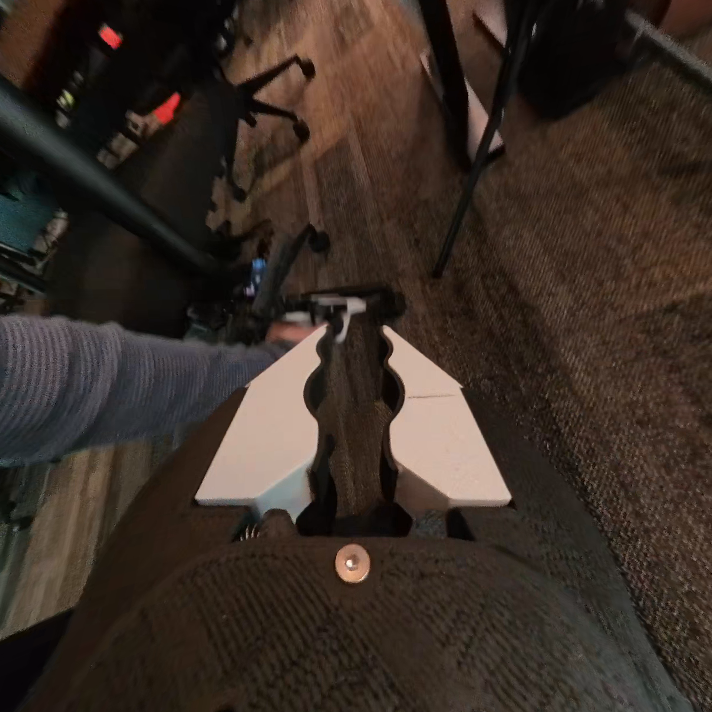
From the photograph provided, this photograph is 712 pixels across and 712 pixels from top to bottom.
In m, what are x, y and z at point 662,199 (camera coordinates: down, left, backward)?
(-0.279, -0.547, -0.533)

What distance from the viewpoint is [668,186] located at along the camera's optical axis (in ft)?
1.75

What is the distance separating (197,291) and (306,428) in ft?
1.32

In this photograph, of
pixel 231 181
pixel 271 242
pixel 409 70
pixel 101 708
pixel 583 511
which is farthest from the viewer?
pixel 231 181

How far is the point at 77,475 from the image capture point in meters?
1.52

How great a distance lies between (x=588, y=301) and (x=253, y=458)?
669mm

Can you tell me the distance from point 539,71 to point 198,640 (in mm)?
1082

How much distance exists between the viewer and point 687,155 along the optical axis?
0.53m

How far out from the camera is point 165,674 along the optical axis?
0.129 feet

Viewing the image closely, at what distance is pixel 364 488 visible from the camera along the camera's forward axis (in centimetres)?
67.9

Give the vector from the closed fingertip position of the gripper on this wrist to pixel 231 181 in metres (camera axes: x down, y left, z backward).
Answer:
(-0.800, 0.577, -1.236)

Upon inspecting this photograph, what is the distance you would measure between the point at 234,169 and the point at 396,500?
6.183ft

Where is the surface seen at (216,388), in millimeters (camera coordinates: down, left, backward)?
(33, 145, -310)

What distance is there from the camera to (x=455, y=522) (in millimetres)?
63

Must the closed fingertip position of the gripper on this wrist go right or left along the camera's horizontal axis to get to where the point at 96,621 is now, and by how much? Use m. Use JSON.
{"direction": "left", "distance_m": 0.040}

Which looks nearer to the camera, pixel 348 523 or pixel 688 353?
pixel 688 353

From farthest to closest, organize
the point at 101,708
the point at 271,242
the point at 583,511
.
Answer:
the point at 271,242, the point at 583,511, the point at 101,708

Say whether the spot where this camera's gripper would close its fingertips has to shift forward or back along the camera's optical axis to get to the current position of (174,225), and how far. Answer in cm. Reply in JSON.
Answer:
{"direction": "forward", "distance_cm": 20.0}

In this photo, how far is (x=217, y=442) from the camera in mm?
77

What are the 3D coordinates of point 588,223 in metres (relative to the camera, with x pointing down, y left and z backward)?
(-0.260, -0.456, -0.585)

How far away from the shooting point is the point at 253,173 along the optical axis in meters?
1.42

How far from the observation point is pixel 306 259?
40.14 inches

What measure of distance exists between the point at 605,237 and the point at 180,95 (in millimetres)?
896

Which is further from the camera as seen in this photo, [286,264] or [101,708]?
[286,264]

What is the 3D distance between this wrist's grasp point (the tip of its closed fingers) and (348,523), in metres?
0.65

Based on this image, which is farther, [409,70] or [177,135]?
[409,70]

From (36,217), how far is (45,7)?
1.441 feet
